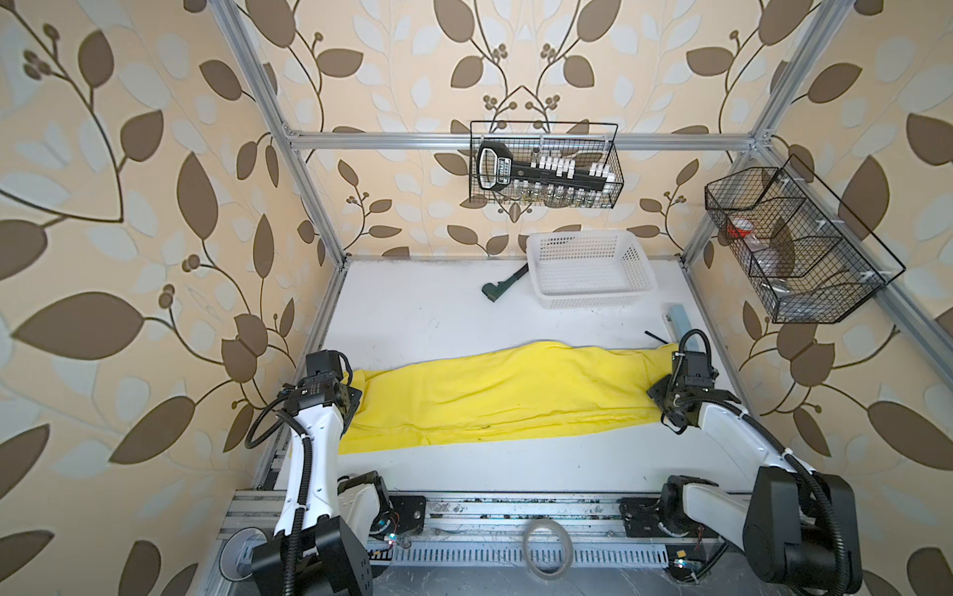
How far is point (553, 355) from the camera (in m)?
0.965
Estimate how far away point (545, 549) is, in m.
0.722
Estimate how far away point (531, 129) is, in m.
0.926
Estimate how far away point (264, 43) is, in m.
0.788
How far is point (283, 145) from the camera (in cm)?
93.3
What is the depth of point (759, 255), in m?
0.716
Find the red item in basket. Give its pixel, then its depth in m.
(731, 230), 0.837 m
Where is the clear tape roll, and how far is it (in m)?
(568, 547), 0.686 m
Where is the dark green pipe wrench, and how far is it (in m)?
(492, 291), 1.128 m
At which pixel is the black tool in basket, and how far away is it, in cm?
(498, 169), 86.6 cm
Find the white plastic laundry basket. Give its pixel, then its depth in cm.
(587, 268), 120.7 cm
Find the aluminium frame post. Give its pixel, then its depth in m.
(830, 13), 0.719 m
